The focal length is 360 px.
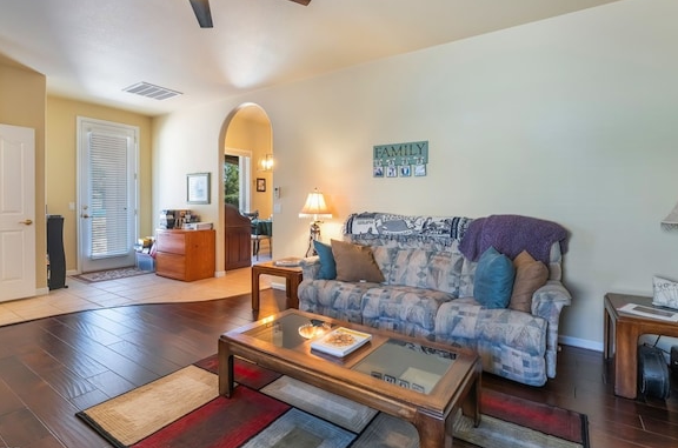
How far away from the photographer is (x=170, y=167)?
6.14 meters

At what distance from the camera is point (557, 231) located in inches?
112

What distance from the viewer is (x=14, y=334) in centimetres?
299

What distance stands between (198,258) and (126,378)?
3.07 m

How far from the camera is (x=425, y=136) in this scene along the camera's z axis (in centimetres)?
361

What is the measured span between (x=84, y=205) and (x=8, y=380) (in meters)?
4.08

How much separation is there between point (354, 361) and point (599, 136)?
2644 mm

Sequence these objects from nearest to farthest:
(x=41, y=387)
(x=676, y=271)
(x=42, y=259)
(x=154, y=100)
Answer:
(x=41, y=387)
(x=676, y=271)
(x=42, y=259)
(x=154, y=100)

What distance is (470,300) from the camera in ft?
9.09

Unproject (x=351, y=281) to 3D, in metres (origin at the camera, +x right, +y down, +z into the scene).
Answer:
(0.11, 0.53, 3.29)

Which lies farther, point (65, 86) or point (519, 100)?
point (65, 86)

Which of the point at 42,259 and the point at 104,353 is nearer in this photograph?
the point at 104,353

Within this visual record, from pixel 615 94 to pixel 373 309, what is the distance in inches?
98.9

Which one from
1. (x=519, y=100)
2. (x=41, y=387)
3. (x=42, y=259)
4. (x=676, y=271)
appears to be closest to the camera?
(x=41, y=387)

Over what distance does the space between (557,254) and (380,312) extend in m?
1.45

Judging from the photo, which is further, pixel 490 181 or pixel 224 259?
pixel 224 259

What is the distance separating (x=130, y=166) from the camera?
20.1 ft

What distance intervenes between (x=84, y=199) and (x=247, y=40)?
4143 mm

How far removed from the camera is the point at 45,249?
14.1 feet

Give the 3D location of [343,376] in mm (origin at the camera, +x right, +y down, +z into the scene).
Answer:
(17, 668, 1567)

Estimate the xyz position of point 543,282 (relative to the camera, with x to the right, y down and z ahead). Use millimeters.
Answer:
(1405, 404, 2489)

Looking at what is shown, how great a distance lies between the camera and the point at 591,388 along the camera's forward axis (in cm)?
231

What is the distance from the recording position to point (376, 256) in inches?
136
